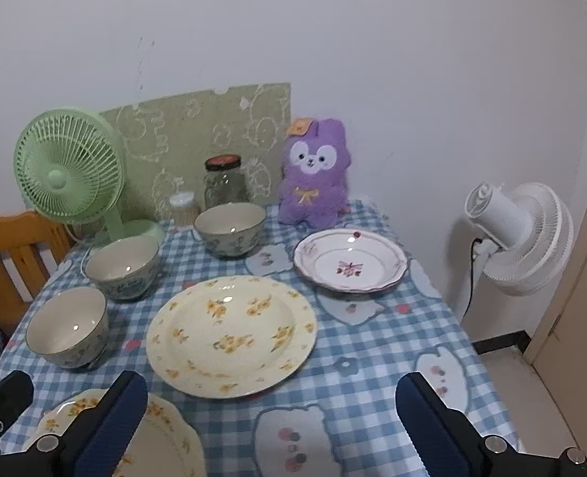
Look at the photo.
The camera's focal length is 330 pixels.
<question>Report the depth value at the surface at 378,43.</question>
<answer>The surface at 378,43 appears at a camera distance of 23.2 in.</answer>
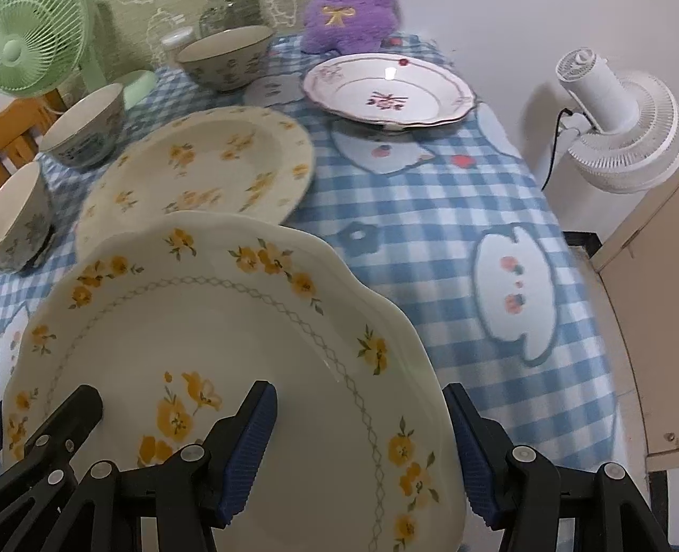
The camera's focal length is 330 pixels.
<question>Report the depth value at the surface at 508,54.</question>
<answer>The surface at 508,54 appears at a camera distance of 18.8 in.</answer>
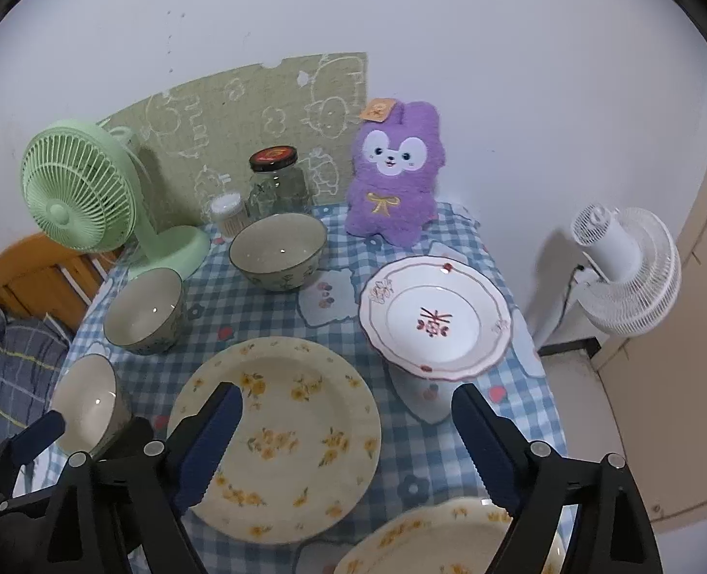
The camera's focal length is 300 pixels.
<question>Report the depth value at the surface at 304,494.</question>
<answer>The surface at 304,494 appears at a camera distance of 8.1 in.</answer>
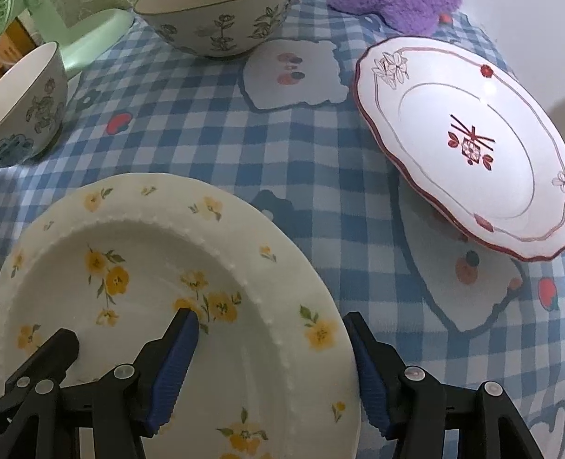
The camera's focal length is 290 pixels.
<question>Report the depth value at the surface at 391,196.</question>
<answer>The surface at 391,196 appears at a camera distance of 5.9 in.</answer>
